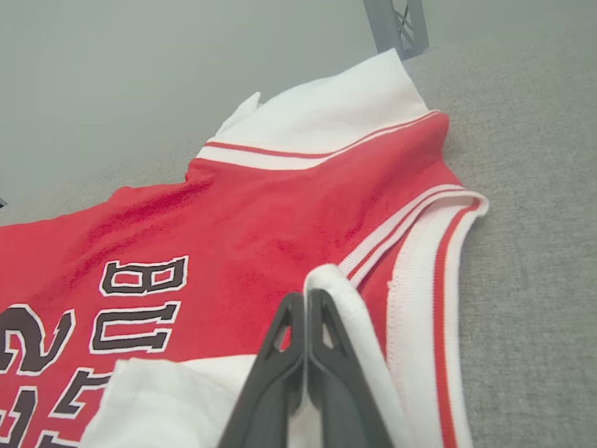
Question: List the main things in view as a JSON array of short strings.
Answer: ["red jersey with black and white lettering", "white cloth", "dark gripper fingers", "grey surface", "grey metal post"]

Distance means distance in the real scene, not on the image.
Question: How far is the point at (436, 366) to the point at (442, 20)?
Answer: 554 millimetres

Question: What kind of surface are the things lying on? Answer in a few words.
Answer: A plain grey surface

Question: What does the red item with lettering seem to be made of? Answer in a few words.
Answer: Fabric, like a sports jersey

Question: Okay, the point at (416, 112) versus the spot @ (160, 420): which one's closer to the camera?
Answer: The spot @ (160, 420)

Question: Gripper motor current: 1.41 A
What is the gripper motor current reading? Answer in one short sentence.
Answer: The gripper motor current is 1.41 A.

